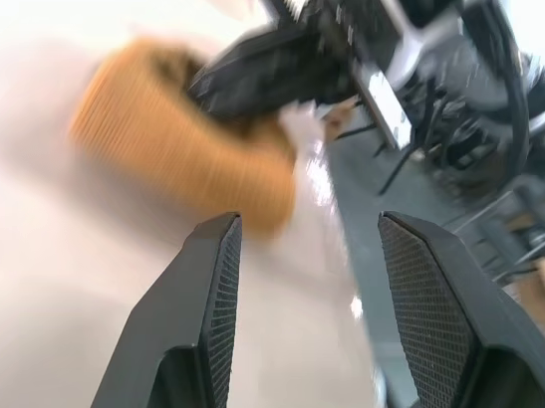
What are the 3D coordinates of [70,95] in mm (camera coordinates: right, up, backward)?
(-74, 40, -142)

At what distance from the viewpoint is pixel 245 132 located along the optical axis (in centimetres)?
17.3

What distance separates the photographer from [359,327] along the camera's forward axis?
17.4cm

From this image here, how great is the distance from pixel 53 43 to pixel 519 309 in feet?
0.57

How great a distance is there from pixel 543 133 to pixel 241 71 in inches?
9.19

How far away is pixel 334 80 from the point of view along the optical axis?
178 mm

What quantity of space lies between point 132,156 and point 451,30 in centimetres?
13.6

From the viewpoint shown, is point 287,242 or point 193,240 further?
point 287,242

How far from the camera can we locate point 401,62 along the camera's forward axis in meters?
0.18

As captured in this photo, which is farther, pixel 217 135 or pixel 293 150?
pixel 293 150

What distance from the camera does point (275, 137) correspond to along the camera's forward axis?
177 millimetres

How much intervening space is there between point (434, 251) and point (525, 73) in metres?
0.23

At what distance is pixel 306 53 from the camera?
0.570 ft

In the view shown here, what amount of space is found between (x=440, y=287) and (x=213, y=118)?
0.12 meters

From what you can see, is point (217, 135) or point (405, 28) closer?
point (217, 135)

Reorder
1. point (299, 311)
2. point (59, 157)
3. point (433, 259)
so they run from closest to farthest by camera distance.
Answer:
point (433, 259) → point (59, 157) → point (299, 311)

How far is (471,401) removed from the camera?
0.06m

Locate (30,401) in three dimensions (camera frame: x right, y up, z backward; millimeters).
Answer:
(-51, -42, -83)

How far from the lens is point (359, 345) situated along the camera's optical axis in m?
0.17

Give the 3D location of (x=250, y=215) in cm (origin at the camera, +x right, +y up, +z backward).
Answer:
(-0.8, -0.4, -14.7)

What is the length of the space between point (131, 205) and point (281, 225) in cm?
5.6

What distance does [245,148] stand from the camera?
0.16 meters

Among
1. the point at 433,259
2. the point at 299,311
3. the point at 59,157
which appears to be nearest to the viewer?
the point at 433,259
